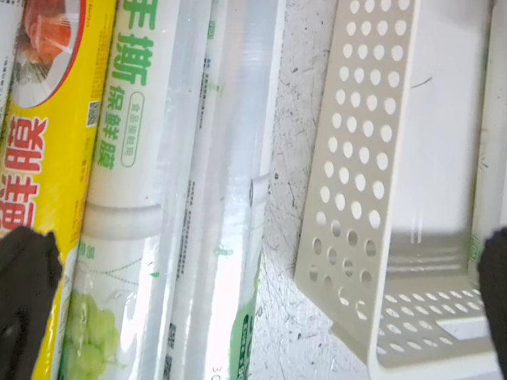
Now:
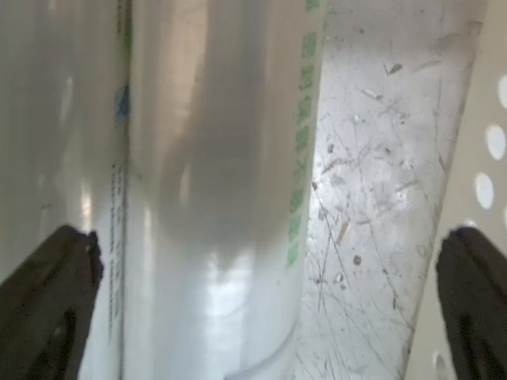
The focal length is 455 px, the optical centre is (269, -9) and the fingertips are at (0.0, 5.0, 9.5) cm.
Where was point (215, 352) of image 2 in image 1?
[246, 169]
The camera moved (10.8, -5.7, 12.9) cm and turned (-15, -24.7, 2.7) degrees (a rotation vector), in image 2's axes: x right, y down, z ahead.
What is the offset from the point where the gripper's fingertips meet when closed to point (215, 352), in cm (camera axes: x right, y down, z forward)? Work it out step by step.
Same point in image 1: (246, 169)
Lens distortion: small
With the camera's turn undone = (246, 169) rotated by (15, 24.7, -2.7) degrees = (453, 44)
Shift in y = 44 − 352 = -308 px
Pixels from centre = 44 − (-9) = 53 px
Depth = (focal length × move down − pixels from centre × move ahead) / shift = (455 × (-5.7) − 53 × 12.9) / (-308) = (-2593.5 − 683.7) / (-308) = -3277.2 / (-308) = 10.6 cm
Right of the camera ≈ -1.3 cm
Down from the camera ≈ 7.9 cm
From the fingertips = (right, down, depth) − fingertips = (-1.3, 7.9, 10.6) − (0.0, 5.0, 9.5) = (-1.3, 2.9, 1.1) cm
If I closed now, would that point be between the fingertips? no
